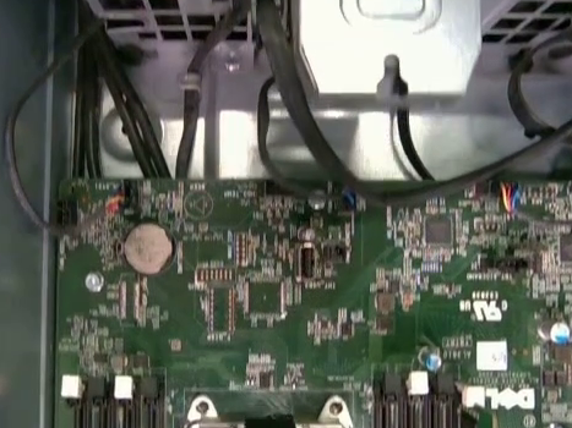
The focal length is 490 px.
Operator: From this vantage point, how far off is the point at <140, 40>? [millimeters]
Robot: 215
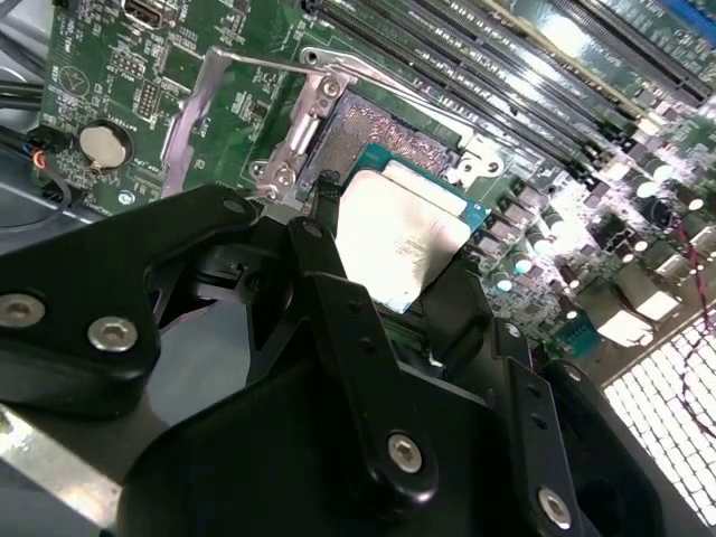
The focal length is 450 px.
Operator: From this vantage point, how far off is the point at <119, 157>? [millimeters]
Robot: 201
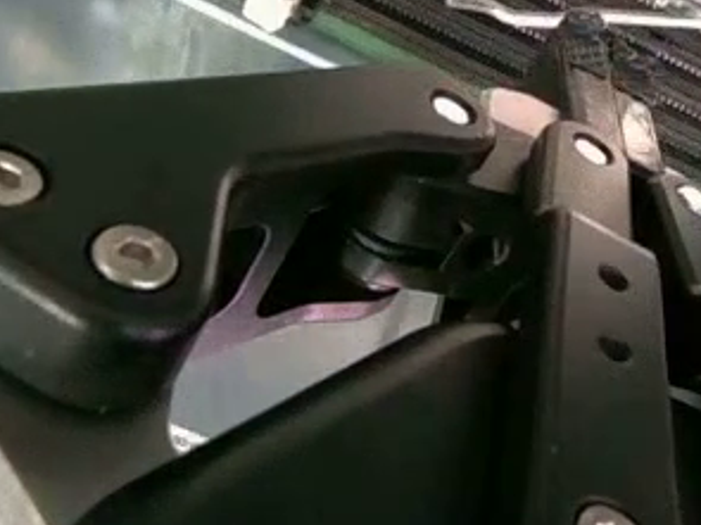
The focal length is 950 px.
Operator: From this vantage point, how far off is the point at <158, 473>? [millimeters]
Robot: 68
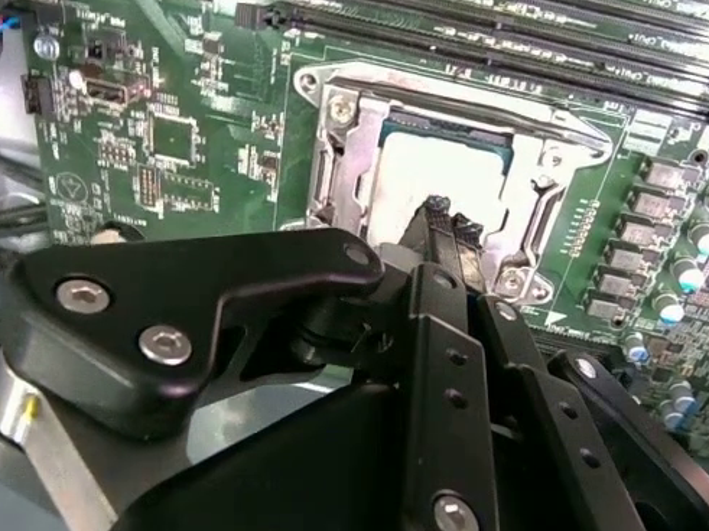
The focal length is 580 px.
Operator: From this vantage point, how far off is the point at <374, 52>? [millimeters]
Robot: 175
